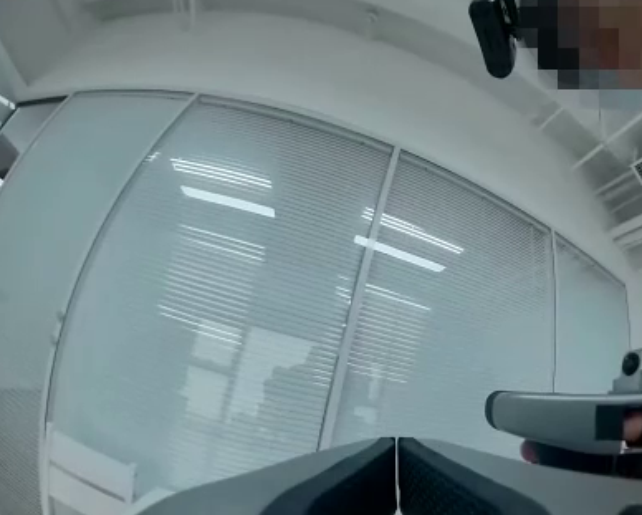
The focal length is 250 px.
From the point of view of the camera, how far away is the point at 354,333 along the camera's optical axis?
0.864 meters

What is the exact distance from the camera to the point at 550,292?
100.5 cm

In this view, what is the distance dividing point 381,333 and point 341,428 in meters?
0.370

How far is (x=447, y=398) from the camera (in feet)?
2.501

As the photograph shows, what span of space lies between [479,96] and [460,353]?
6.628 feet

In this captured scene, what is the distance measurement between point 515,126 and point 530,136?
164 mm

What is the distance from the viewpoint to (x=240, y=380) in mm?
790

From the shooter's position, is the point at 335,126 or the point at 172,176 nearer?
the point at 172,176

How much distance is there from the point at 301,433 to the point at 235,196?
94.1cm

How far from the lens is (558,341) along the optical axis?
88.5 centimetres

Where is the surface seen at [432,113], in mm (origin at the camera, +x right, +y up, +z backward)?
(647, 956, -1450)

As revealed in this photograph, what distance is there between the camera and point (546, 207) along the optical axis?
1.273m

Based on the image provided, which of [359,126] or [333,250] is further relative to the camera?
[359,126]

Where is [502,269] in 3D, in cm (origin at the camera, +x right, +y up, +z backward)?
(88.1, -1.9, -103.1)

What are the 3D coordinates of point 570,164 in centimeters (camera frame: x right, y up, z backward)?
(212.2, 101.0, -157.1)

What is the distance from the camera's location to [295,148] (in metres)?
1.204

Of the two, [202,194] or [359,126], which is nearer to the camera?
[202,194]

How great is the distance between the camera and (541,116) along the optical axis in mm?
1582

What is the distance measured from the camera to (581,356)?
0.854m

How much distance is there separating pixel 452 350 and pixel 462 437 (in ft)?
1.202
